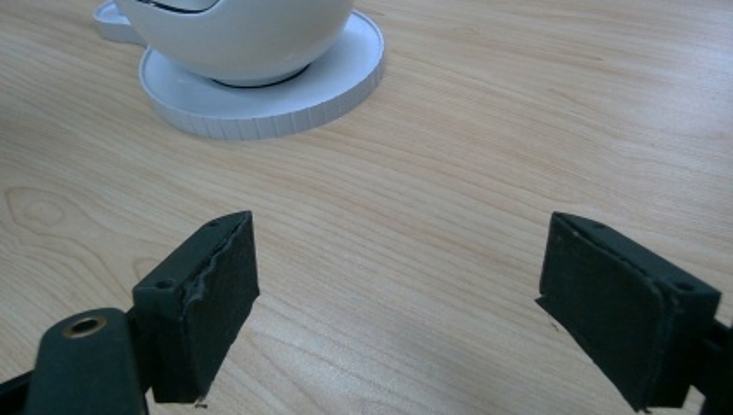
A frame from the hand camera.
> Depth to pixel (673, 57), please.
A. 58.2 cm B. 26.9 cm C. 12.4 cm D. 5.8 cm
B.
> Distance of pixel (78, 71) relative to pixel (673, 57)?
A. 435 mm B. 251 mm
A.
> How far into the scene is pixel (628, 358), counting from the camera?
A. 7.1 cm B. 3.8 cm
A.
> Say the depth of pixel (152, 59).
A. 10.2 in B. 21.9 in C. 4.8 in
A.
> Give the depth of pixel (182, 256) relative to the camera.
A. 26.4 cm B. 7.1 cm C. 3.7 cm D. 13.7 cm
B.
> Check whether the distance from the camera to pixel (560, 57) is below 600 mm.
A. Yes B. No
A.
